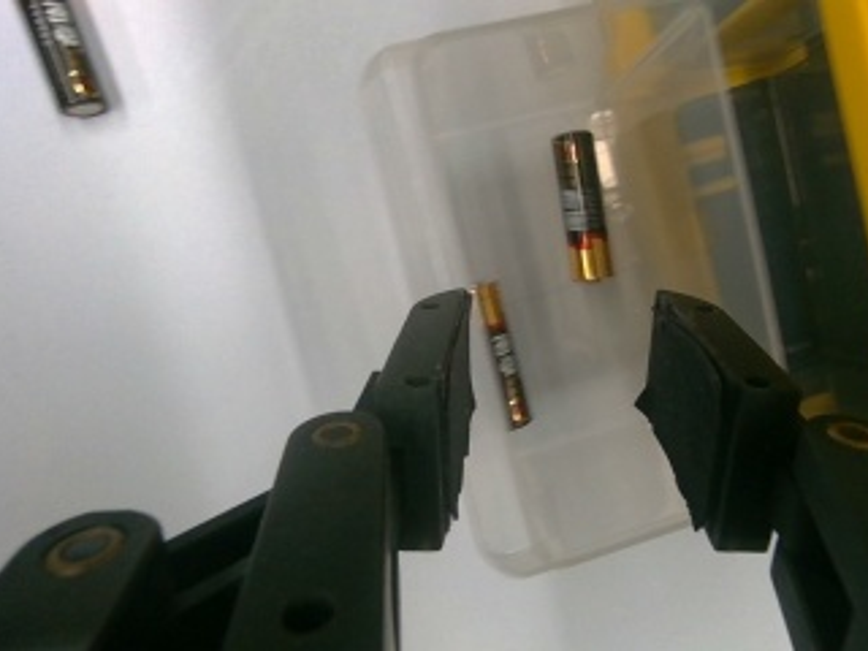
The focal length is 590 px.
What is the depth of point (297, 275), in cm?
21.6
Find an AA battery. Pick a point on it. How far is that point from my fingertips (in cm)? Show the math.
Where the fingertips would meet: pixel (560, 359), depth ≈ 11.2 cm
AA battery: pixel (573, 145), depth ≈ 20.8 cm
Forward = object depth − fingertip depth = 20.8 − 11.2 = 9.6 cm
Right of the fingertips ≈ 1.2 cm
Down from the fingertips ≈ -7.0 cm
Distance = √(forward² + right² + down²) = √(9.6² + 1.2² + (-7.0)²) = 11.9 cm
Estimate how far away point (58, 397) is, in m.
0.203
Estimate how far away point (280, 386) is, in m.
0.218
